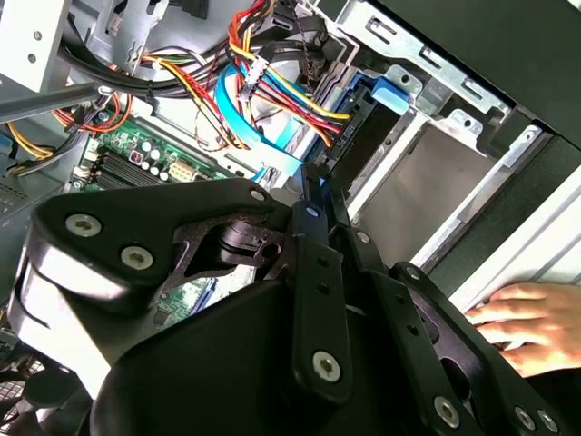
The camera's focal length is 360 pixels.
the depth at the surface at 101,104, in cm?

Roughly 28.8 cm.

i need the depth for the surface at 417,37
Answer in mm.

Somewhere near 140 mm.

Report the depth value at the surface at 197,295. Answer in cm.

The depth is 38.6 cm.

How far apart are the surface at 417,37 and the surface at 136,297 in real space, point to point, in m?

My estimate is 0.137 m.

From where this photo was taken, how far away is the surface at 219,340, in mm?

The depth is 69 mm.

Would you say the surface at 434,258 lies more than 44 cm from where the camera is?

No.

